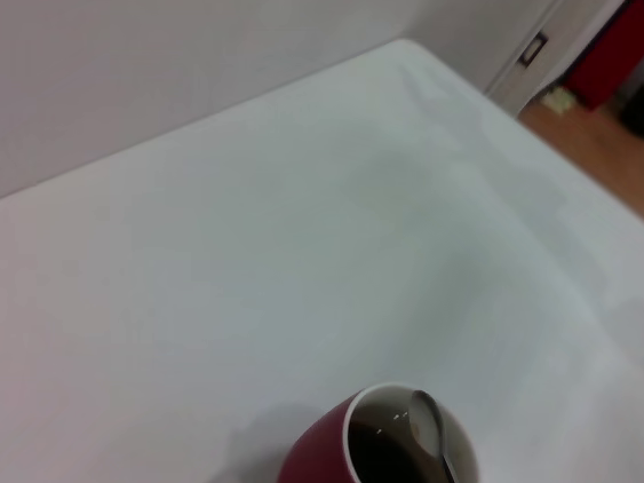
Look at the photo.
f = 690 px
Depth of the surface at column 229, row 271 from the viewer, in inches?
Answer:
I'd estimate 19.2 in.
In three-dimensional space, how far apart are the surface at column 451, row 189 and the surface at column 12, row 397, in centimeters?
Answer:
Around 43.9 cm.
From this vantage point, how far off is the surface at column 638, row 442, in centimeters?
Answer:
55.2 cm, roughly.
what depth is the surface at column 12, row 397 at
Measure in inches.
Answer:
The camera is 14.5 in from the surface at column 12, row 397.
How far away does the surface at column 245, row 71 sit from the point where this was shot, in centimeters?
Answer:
58.1 cm.
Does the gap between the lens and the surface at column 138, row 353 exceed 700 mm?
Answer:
No.
